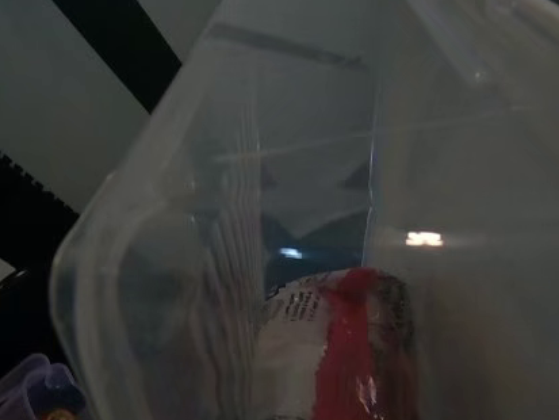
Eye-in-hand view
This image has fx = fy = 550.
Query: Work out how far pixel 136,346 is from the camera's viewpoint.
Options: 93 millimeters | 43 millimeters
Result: 93 millimeters
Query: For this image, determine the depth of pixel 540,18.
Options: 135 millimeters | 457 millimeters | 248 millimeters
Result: 135 millimeters
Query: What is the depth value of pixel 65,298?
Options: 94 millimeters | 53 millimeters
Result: 94 millimeters
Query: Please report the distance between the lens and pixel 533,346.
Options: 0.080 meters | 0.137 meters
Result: 0.137 meters
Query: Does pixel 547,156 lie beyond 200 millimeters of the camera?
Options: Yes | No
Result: No
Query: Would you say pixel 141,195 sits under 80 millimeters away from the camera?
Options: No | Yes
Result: No
